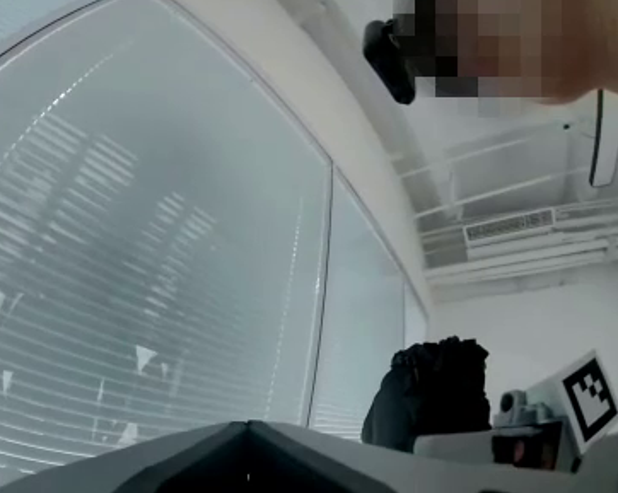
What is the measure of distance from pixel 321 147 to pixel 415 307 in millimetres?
1710

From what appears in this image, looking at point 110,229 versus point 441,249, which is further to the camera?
point 441,249

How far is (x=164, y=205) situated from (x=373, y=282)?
3.827ft

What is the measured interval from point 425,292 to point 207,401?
2.91 meters

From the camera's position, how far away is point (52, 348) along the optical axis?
244 millimetres

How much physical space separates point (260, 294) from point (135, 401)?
0.41 m

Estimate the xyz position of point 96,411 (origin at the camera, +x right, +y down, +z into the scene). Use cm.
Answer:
(-33.4, 25.5, 26.2)

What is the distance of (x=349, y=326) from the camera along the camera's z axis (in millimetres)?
1051

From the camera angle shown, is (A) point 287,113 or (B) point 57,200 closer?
(B) point 57,200

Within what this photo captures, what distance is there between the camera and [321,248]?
1023mm

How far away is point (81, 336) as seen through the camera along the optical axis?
0.947 feet

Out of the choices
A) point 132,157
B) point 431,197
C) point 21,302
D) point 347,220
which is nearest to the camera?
point 21,302

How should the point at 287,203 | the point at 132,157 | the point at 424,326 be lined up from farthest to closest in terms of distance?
the point at 424,326
the point at 287,203
the point at 132,157

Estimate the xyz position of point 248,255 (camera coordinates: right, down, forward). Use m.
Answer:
(-0.160, 0.020, 0.675)

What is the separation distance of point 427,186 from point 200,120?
2.76 metres

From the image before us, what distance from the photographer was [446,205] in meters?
2.88

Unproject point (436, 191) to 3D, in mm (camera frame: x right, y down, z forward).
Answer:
(1384, -621, 2838)

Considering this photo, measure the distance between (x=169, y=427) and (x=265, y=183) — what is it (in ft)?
2.42

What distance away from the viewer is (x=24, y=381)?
0.19 m

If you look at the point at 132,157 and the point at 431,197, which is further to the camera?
the point at 431,197

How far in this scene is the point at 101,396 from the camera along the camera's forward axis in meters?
0.28

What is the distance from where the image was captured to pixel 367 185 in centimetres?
179.9

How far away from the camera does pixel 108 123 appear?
1.439 feet
